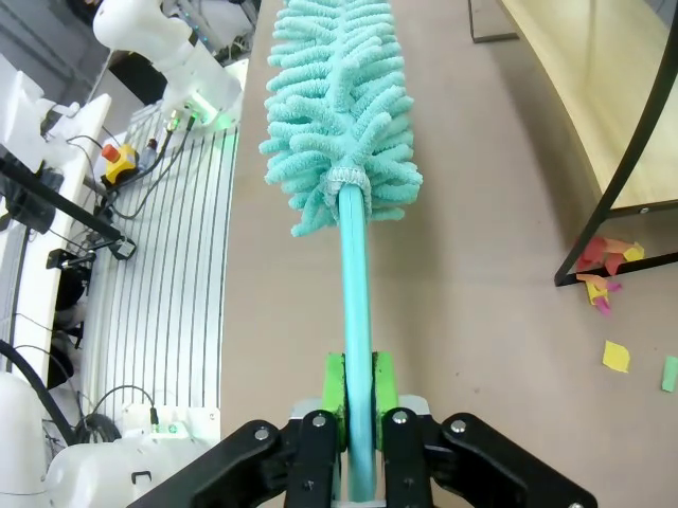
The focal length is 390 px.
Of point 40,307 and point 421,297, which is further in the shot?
point 40,307

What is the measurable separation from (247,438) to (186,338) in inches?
25.28

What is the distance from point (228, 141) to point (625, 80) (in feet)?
2.52

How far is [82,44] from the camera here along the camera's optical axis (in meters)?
2.78

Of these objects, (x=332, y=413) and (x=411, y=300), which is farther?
(x=411, y=300)

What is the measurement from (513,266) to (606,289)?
10.1cm

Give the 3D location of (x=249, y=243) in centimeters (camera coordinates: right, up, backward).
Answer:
(-10.5, 2.8, -51.4)

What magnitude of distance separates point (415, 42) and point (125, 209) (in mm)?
785

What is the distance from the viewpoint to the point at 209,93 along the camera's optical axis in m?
0.80

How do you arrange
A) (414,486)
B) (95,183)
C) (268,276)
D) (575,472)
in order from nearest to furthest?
(414,486)
(575,472)
(268,276)
(95,183)

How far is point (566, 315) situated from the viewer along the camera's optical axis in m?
0.32

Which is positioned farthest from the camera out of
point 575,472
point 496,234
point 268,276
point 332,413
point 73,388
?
point 73,388

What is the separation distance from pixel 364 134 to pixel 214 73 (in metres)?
0.76

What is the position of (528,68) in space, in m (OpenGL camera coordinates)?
(0.267, 0.261, -0.420)

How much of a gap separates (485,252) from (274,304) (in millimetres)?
251

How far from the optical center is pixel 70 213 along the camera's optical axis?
64.1 centimetres

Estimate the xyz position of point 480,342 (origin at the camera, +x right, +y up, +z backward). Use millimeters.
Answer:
(147, -75, -348)

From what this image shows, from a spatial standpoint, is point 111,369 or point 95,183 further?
point 95,183

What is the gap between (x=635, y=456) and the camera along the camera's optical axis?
0.24 m

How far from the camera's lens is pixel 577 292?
31.9 cm

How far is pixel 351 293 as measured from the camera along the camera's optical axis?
0.14 metres

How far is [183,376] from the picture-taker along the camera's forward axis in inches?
25.98

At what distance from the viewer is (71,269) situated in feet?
2.61
